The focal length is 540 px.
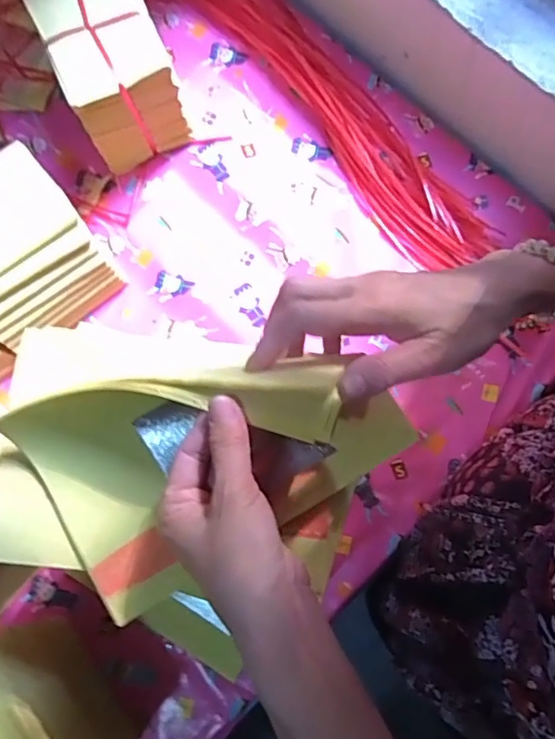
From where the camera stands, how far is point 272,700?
0.240m

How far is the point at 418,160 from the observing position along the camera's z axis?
2.335 feet

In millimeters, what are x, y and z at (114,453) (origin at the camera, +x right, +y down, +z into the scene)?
(-108, 58, 372)

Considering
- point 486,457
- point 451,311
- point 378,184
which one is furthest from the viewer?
point 378,184

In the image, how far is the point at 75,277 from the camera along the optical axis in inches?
26.15

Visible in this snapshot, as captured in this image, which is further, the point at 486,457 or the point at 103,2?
the point at 103,2

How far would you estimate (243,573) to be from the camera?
0.258 metres

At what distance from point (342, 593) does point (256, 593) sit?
0.369m

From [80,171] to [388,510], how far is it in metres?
0.593

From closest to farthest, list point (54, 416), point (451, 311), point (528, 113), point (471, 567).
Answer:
point (451, 311), point (54, 416), point (471, 567), point (528, 113)

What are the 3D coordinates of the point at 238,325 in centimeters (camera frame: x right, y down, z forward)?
(-4.6, -5.1, 68.3)

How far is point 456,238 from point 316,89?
26.7cm

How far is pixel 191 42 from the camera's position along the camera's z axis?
2.604 ft

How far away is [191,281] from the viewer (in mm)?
710

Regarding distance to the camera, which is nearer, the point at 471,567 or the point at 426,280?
the point at 426,280

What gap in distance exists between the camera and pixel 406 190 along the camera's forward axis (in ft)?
2.285

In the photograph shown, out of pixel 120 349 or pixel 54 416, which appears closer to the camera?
pixel 54 416

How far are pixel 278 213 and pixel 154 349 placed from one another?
0.235 meters

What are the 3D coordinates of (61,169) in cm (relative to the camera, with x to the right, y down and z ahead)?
(-28.0, -25.8, 77.2)

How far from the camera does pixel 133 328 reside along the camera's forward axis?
699 mm

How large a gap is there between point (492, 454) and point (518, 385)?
0.200 meters

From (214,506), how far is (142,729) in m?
0.446

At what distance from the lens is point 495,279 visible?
1.008ft
